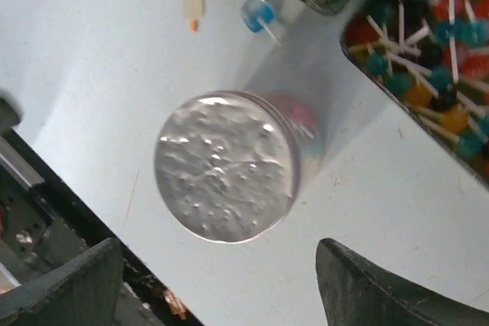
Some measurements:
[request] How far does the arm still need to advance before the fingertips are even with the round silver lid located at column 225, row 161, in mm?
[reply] 70 mm
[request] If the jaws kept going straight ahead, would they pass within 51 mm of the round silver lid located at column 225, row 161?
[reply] yes
